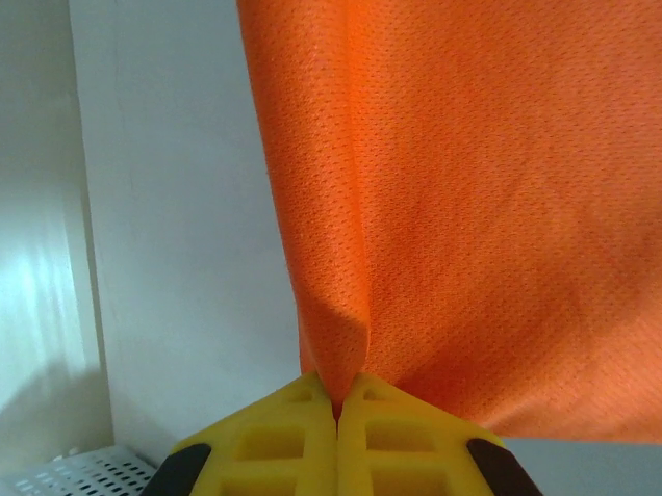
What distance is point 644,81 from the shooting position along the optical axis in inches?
5.21

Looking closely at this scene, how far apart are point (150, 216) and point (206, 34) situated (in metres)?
0.143

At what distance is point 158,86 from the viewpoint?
0.290 metres

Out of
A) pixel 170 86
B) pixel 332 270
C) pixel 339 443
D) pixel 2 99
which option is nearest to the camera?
pixel 339 443

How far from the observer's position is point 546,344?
135 millimetres

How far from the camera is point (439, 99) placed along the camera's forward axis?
142mm

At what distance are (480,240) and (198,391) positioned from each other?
10.70 inches

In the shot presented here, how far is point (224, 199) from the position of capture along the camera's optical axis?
0.273 metres

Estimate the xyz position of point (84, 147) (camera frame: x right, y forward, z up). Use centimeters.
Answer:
(-21.8, 35.9, 8.9)

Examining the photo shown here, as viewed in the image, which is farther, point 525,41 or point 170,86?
point 170,86

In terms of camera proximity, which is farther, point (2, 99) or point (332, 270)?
point (2, 99)

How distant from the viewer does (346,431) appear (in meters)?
0.067

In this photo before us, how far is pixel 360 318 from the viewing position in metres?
0.090

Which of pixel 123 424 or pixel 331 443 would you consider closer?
pixel 331 443

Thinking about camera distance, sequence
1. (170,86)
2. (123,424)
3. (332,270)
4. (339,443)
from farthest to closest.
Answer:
(123,424) → (170,86) → (332,270) → (339,443)

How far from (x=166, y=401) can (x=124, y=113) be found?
0.243 m

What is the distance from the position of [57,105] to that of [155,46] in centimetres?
14.5

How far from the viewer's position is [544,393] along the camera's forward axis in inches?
5.36

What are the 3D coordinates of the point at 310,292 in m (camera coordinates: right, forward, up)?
(-0.004, 0.087, -0.010)

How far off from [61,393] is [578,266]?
0.453 metres

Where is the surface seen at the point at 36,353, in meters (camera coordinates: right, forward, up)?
(-0.271, 0.374, -0.097)

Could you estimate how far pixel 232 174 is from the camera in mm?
265

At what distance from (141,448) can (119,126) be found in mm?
299
